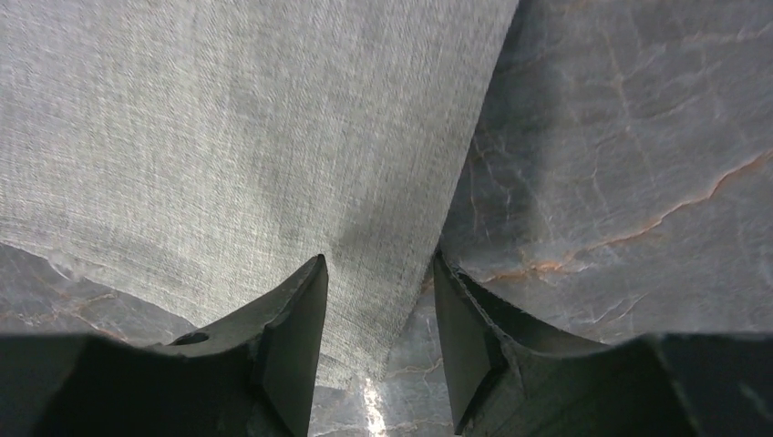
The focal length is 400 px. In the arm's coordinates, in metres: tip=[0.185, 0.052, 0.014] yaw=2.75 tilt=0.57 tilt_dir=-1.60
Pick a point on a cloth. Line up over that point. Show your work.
Cloth: at (237, 132)
Going straight down, the gripper lands at: (384, 255)
Gap right in the picture ~ -0.058 m
Gap up in the picture ~ 0.047 m
Picture right, in the arm's axes = (cos(yaw), sin(yaw)) = (cos(2.75), sin(2.75)) = (-0.924, 0.382)
Picture up, in the arm's axes = (-sin(yaw), cos(yaw)) = (-0.382, -0.924)
Move = gap right * picture right + gap up * picture up = -0.058 * (-0.924, 0.382) + 0.047 * (-0.382, -0.924) = (0.036, -0.066) m
Target = tip + move = (0.185, 0.052) + (0.036, -0.066) = (0.221, -0.014) m
Distance to move = sqrt(0.036**2 + (-0.066)**2) = 0.075 m
Lined up already (within 0.02 m)? 0.075 >= 0.02, so no
